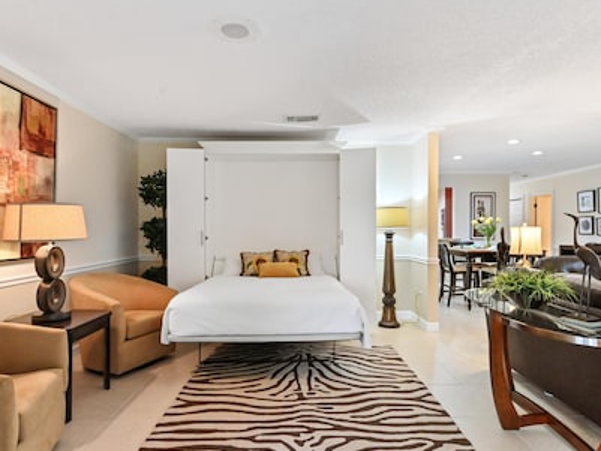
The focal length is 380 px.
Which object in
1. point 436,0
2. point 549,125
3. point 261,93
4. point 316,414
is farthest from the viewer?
point 549,125

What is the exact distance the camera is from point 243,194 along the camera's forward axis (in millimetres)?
5079

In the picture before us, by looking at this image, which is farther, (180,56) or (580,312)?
(180,56)

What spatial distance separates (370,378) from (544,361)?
1.29 m

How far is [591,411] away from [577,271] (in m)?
2.10

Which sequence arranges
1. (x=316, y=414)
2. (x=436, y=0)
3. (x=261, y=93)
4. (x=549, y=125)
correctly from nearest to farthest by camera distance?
(x=436, y=0), (x=316, y=414), (x=261, y=93), (x=549, y=125)

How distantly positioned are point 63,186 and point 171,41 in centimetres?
190

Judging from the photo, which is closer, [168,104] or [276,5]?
[276,5]

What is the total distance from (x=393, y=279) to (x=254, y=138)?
2.57 metres

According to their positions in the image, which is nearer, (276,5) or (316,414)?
(276,5)

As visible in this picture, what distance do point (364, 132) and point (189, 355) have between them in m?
3.30

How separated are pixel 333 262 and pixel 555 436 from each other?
2980 mm

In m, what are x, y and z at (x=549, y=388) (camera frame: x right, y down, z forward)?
(1.76, 1.16, 2.70)

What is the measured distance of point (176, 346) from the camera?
12.9 feet

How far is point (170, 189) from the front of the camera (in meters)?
4.65

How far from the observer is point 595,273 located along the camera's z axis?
227cm

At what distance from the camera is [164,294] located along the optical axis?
3811 mm

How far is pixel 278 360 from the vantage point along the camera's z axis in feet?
12.1

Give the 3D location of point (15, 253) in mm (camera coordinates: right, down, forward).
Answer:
(-2177, 221, 2921)

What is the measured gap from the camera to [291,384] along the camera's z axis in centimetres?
312

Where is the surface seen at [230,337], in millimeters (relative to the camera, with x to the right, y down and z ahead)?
(-584, 932, 3155)

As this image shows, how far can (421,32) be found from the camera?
2.42 meters

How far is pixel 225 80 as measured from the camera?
3196 millimetres
